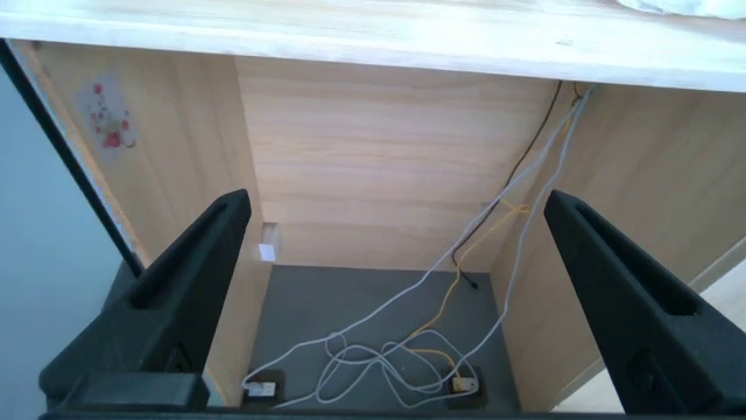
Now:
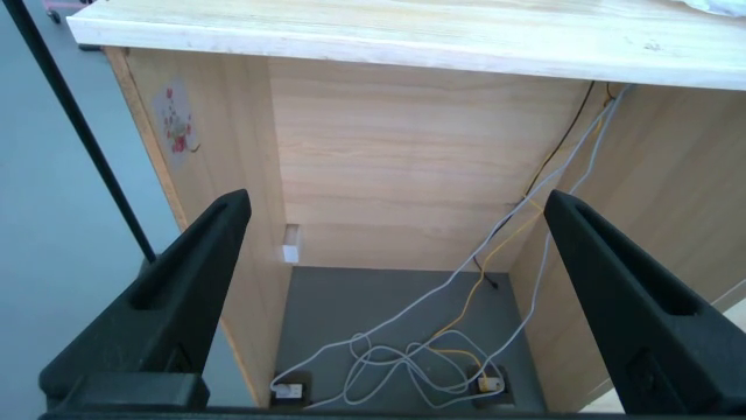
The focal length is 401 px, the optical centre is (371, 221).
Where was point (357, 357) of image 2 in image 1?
[331, 356]
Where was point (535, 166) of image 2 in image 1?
[509, 166]
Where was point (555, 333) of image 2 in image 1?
[528, 333]
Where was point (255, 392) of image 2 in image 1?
[224, 390]
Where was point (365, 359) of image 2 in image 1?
[339, 358]
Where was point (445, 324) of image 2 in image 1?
[422, 324]
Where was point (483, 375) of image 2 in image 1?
[456, 374]
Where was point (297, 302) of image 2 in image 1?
[275, 301]
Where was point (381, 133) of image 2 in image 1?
[352, 132]
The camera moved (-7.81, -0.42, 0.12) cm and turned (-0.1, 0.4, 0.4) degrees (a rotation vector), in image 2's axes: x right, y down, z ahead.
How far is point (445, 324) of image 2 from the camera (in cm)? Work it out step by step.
Match in image 1: (422, 324)
Lens distortion: small
Corrected for the turn = (422, 324) rotated by (0.1, -0.4, -0.4) degrees = (420, 323)
Parallax in x = 420 - 445 = -25 px
Pixels from centre = 420 - 371 = 49 px
Depth = (focal length * move right - pixels from centre * move ahead) / parallax = (401 * (-7.81) - 49 * 0.12) / (-25) = (-3131.81 - 5.88) / (-25) = -3137.69 / (-25) = 125.5 cm
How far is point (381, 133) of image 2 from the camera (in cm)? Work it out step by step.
Match in image 1: (352, 132)
Lens distortion: small
Corrected for the turn = (352, 132) rotated by (0.1, -0.4, -0.4) degrees = (349, 131)
Parallax in x = 349 - 381 = -32 px
Pixels from centre = 349 - 371 = -22 px
Depth = (focal length * move right - pixels from centre * move ahead) / parallax = (401 * (-7.81) - (-22) * 0.12) / (-32) = (-3131.81 - (-2.64)) / (-32) = -3129.17 / (-32) = 97.8 cm
